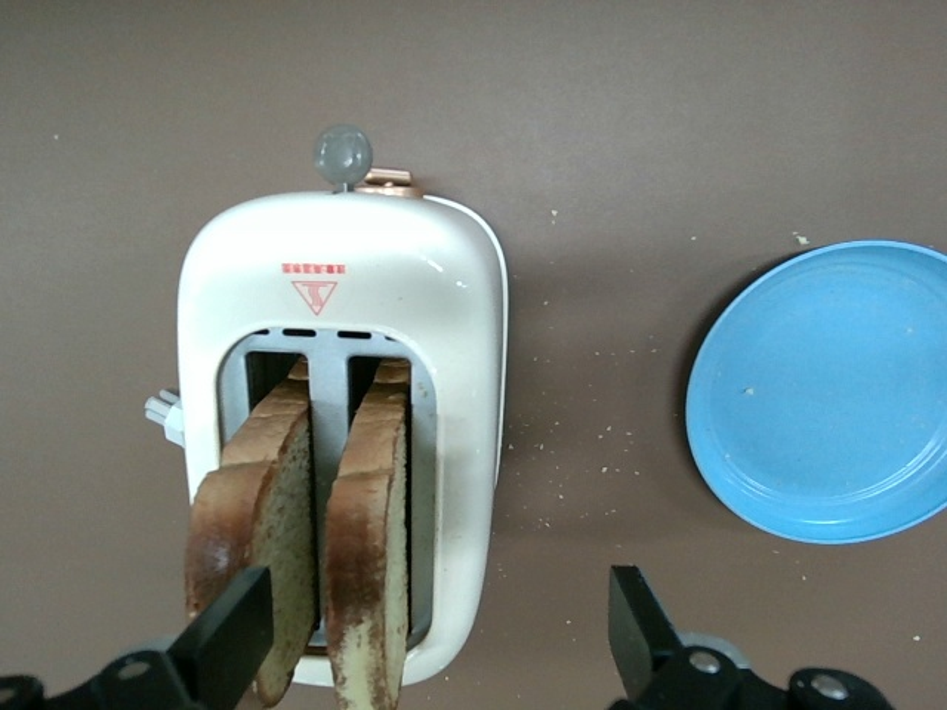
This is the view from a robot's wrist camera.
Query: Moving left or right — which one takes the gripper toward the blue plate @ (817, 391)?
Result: Right
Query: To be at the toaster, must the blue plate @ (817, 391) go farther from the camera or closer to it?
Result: Closer
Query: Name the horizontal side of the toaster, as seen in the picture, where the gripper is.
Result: Right
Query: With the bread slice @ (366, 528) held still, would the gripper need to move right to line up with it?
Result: No
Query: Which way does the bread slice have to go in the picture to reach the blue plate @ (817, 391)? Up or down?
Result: Up
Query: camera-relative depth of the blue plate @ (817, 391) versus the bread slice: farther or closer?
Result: Farther
